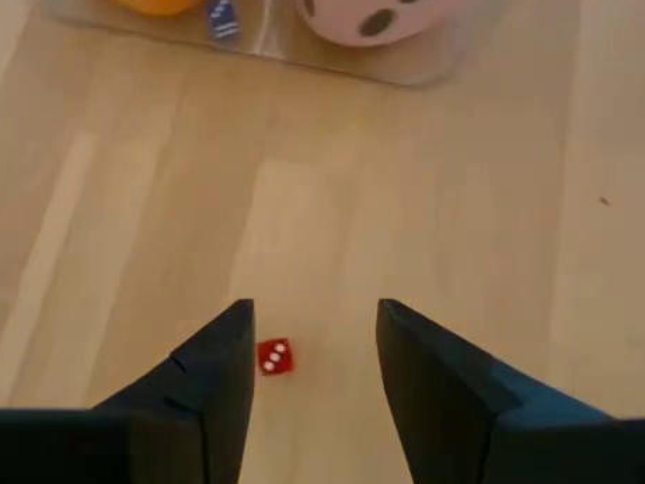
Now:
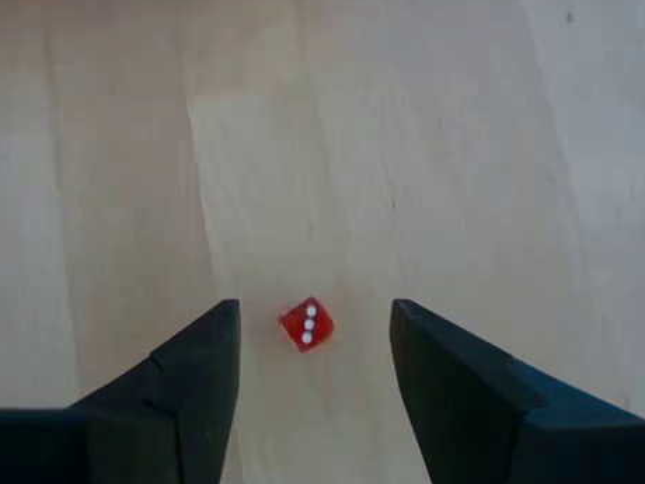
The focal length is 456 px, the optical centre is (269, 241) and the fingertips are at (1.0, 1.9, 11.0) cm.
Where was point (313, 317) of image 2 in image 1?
[281, 353]
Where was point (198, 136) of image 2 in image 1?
[258, 190]
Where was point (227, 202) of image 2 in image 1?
[258, 247]
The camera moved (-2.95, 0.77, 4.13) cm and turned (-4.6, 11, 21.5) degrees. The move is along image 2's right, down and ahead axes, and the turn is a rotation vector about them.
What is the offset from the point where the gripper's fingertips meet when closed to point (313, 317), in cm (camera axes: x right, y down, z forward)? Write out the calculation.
Match in image 1: (281, 353)
Lens distortion: small
With the camera's turn undone = (281, 353) rotated by (4.6, -11, -21.5) degrees = (229, 320)
Shift in x = 229 - 313 = -84 px
Pixels from centre = 229 - 269 = -40 px
Depth = (focal length × move right - pixels from centre × move ahead) / shift = (456 × (-2.95) - (-40) × 4.13) / (-84) = (-1345.2 - (-165.2)) / (-84) = -1180 / (-84) = 14.0 cm
Right of the camera = (x - centre x) × depth / focal length = (313 - 269) × 14.0 / 456 = 1.4 cm
Down from the camera = (y - centre y) × depth / focal length = (317 - 241) × 14.0 / 456 = 2.3 cm
Offset = (right, down, depth) - fingertips = (1.4, 2.3, 14.0) - (1.0, 1.9, 11.0) = (0.4, 0.4, 3.0) cm
Would the fingertips close on that exact spot? no
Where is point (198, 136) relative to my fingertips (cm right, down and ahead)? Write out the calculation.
Match in image 1: (258, 190)
Lens distortion: small
With the camera's turn undone = (258, 190) rotated by (4.6, -11, -21.5) degrees = (144, 176)
Shift in x = 144 - 198 = -54 px
Pixels from centre = 144 - 269 = -125 px
Depth = (focal length × move right - pixels from centre × move ahead) / shift = (456 × (-2.95) - (-125) × 4.13) / (-54) = (-1345.2 - (-516.25)) / (-54) = -828.95 / (-54) = 15.4 cm
Right of the camera = (x - centre x) × depth / focal length = (198 - 269) × 15.4 / 456 = -2.4 cm
Down from the camera = (y - centre y) × depth / focal length = (136 - 241) × 15.4 / 456 = -3.5 cm
Offset = (right, down, depth) - fingertips = (-2.4, -3.5, 15.4) - (1.0, 1.9, 11.0) = (-3.4, -5.4, 4.4) cm
Would the fingertips close on that exact spot? no
